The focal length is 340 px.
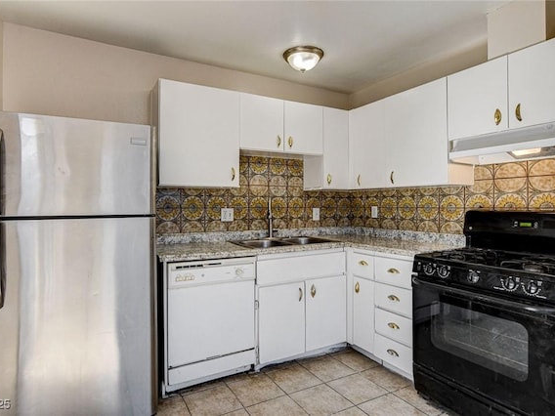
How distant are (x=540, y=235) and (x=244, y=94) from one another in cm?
219

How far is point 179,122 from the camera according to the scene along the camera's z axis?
244cm

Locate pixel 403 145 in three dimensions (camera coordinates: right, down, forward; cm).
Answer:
(98, -49, 272)

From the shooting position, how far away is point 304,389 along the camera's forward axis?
2295 millimetres

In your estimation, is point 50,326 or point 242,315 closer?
point 50,326

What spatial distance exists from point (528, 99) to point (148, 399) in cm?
274

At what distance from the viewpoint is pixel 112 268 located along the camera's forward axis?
5.96 ft

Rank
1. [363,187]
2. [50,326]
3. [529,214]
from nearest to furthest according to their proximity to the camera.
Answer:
[50,326]
[529,214]
[363,187]

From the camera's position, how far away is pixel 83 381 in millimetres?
1749

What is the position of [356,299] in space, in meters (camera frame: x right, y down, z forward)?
(0.63, 0.74, 2.78)

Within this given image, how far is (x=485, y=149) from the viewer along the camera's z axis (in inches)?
84.9

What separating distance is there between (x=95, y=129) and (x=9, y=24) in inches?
48.4

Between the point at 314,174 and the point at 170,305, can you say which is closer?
the point at 170,305

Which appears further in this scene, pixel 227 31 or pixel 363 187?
pixel 363 187

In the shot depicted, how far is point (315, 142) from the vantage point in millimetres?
3023

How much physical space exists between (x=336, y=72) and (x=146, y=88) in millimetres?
1651

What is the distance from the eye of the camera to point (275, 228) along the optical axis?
3.20 m

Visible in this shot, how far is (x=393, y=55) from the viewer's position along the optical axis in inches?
109

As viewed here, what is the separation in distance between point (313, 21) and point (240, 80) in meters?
1.02

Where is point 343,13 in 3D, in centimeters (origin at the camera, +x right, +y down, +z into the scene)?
(40, -120, 211)

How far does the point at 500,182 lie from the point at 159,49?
8.78 feet

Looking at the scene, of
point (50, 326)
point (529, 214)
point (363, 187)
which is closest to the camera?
point (50, 326)

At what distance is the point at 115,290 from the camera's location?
183 centimetres
